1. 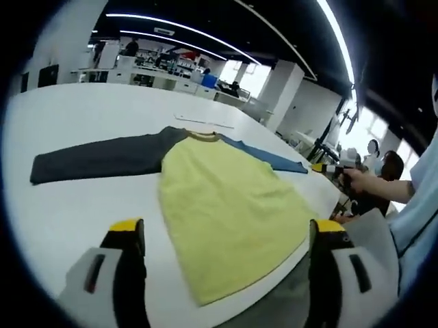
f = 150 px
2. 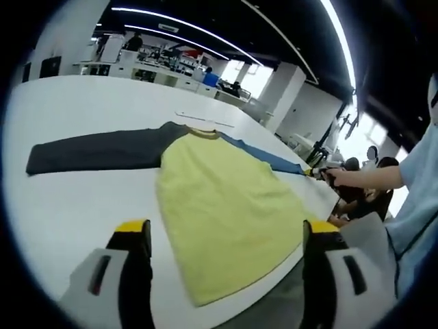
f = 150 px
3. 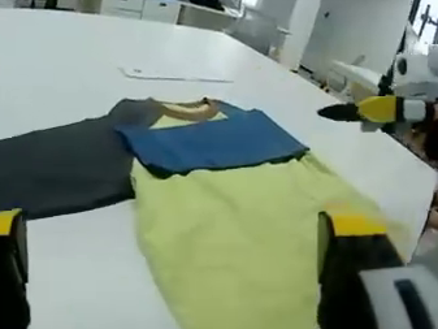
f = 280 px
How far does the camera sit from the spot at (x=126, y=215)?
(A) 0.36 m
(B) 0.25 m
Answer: B
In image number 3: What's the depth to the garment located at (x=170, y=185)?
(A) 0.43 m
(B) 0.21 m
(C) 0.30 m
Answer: C
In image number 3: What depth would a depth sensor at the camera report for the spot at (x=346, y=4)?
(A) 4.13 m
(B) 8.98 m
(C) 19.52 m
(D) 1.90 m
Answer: A
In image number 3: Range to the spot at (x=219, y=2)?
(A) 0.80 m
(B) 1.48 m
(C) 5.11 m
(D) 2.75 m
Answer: D
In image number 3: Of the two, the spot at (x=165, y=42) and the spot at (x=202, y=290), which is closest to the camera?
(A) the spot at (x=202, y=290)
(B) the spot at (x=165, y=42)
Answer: A
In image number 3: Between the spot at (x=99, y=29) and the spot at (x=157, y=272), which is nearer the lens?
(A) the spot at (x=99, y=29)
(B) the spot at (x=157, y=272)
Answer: B
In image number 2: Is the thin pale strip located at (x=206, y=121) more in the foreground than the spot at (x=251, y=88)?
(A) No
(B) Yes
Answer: B
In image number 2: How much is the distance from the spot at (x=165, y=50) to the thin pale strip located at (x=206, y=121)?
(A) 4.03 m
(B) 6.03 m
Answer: B
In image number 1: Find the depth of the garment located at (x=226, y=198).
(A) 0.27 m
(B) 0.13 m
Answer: A
